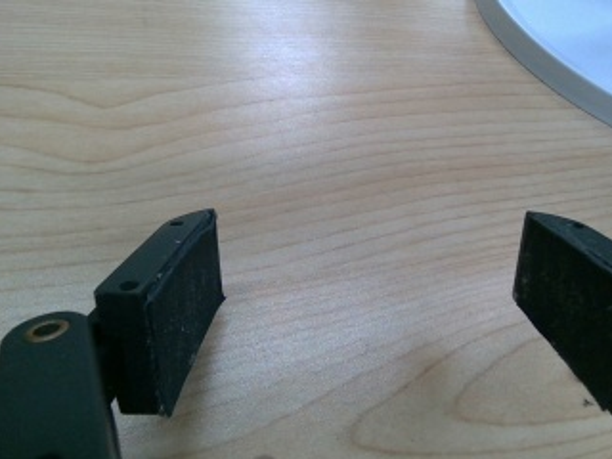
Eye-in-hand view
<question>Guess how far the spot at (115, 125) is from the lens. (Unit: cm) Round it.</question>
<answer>14 centimeters</answer>
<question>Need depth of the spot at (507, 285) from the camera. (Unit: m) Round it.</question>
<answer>0.13 meters</answer>
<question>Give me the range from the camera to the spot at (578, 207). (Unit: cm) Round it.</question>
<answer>15 centimeters</answer>
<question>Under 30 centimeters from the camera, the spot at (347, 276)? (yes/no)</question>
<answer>Yes</answer>
